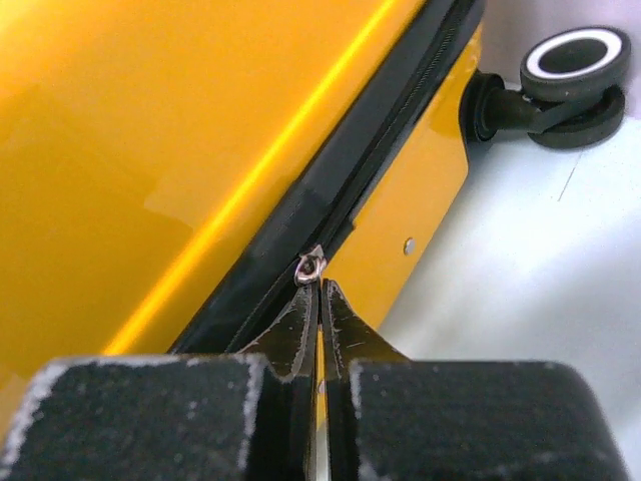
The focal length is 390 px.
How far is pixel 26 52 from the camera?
90mm

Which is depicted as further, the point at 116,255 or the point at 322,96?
the point at 322,96

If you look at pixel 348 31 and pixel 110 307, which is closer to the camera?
pixel 110 307

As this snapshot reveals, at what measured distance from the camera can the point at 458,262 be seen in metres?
0.238

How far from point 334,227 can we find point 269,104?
5.1cm

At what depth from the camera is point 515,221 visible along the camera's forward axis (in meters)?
0.235

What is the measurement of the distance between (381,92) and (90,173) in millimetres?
108

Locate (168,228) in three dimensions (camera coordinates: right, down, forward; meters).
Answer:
(-0.048, -0.004, 0.119)

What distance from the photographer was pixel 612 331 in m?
0.182

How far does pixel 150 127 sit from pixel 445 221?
0.198 m

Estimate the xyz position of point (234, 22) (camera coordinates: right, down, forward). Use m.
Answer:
(-0.027, -0.067, 0.118)

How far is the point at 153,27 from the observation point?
0.345 ft

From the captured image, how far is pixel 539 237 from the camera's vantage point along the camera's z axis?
222 mm

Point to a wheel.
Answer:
(573, 75)

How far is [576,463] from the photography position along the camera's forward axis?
0.095 feet

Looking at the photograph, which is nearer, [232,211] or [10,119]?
[10,119]

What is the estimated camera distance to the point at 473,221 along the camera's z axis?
248 mm

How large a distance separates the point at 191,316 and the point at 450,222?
0.604 ft
